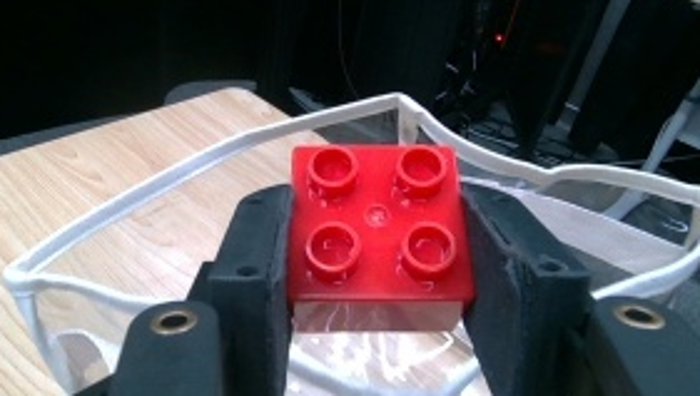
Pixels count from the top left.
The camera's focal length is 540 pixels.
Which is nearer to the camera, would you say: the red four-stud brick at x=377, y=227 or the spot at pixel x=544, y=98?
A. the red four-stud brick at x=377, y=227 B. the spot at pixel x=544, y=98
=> A. the red four-stud brick at x=377, y=227
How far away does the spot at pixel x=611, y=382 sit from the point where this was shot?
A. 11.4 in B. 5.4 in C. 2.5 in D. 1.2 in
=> C. 2.5 in
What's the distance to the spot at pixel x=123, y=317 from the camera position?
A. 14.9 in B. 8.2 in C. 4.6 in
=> B. 8.2 in
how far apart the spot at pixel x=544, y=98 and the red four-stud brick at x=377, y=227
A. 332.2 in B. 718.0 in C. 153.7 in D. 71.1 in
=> D. 71.1 in
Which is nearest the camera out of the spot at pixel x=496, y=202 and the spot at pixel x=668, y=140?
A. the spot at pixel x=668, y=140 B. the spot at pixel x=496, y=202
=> B. the spot at pixel x=496, y=202
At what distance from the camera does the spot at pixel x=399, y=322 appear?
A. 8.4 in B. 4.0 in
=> B. 4.0 in
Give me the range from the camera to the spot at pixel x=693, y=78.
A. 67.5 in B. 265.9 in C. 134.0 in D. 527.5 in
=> A. 67.5 in
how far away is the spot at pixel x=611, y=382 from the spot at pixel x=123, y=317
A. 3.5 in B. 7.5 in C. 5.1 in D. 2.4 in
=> B. 7.5 in
